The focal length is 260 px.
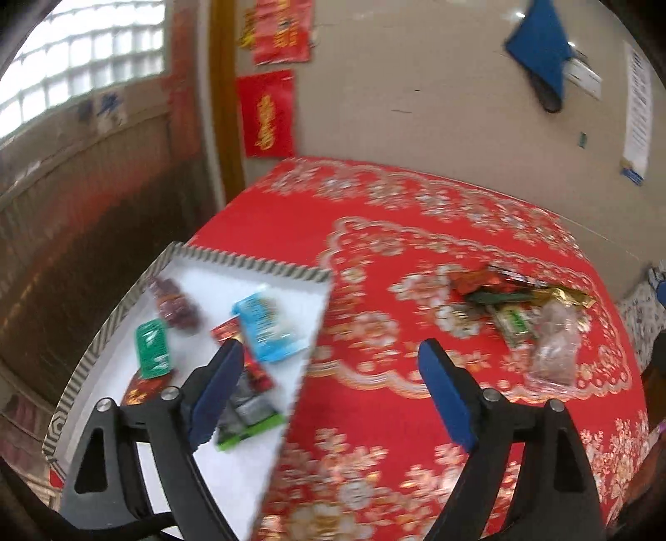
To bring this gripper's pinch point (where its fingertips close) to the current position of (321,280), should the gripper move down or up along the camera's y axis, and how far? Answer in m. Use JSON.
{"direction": "up", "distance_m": 0.029}

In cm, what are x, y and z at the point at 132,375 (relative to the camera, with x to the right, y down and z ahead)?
(-20.5, 10.5, 19.2)

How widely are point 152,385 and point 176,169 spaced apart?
1.777ft

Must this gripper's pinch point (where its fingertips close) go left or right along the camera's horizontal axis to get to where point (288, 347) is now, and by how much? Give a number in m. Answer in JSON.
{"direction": "left", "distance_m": 0.037}

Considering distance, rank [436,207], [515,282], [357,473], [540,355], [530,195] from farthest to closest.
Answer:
[530,195] > [436,207] > [515,282] > [540,355] > [357,473]

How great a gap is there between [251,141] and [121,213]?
433 millimetres

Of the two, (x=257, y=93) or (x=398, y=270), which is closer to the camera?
(x=398, y=270)

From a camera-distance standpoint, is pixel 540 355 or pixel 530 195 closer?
pixel 540 355

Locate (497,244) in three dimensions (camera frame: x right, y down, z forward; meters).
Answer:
(0.301, -0.054, 0.387)

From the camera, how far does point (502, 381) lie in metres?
0.207

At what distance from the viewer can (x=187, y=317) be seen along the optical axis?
0.742 ft

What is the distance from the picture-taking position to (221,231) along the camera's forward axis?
1.239 ft

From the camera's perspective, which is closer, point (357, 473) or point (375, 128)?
point (357, 473)

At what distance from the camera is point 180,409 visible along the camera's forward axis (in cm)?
6.3

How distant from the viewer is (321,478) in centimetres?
15.0

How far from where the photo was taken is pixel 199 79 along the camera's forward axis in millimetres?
446

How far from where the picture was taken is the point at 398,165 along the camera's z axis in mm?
622

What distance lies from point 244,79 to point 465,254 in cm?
70.2

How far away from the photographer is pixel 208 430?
68 millimetres

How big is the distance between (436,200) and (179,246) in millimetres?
480

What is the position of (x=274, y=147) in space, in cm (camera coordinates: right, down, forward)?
(-15.8, -36.1, 65.4)

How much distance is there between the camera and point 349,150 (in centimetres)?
62.7

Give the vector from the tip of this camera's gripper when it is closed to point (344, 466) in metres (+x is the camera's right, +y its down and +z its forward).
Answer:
(0.012, 0.115, 0.028)

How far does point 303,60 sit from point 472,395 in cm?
72.0

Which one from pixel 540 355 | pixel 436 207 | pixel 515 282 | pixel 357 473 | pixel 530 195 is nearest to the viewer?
pixel 357 473

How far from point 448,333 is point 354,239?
0.624ft

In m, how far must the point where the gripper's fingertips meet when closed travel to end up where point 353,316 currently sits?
0.140
